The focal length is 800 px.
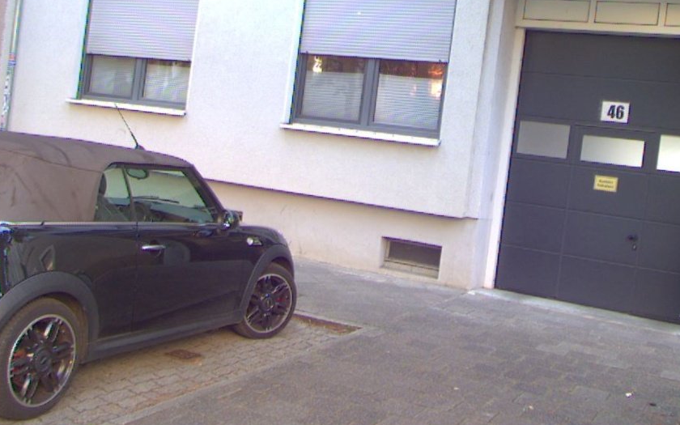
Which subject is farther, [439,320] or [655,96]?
[655,96]

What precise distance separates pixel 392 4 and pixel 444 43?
85 cm

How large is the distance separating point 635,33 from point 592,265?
8.38 feet

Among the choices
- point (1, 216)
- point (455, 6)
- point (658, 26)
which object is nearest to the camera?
point (1, 216)

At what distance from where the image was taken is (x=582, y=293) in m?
9.02

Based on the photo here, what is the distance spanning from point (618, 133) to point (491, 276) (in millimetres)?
2177

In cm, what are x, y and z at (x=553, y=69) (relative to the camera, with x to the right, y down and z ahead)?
(253, -163, 922)

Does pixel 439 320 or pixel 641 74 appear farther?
pixel 641 74

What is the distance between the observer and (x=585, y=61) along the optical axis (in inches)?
356

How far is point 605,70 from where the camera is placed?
896 centimetres

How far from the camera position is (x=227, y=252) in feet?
19.1

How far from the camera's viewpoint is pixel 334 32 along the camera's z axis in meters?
9.95

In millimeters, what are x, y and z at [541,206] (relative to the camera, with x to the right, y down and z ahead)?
(2397, -77, 9283)

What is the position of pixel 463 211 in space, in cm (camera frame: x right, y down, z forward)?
(143, -1, 903)

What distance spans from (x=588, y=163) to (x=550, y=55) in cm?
133

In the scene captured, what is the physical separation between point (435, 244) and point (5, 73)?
24.5ft

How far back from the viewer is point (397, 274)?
31.3ft

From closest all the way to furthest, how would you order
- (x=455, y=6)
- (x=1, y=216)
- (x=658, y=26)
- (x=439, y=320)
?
(x=1, y=216) → (x=439, y=320) → (x=658, y=26) → (x=455, y=6)

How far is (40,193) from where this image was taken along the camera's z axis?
4.46 m

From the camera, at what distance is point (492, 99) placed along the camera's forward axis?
8.97 m

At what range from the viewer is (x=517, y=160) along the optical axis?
9.43 m

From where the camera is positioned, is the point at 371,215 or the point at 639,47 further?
the point at 371,215

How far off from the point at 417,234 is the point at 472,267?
0.77 metres
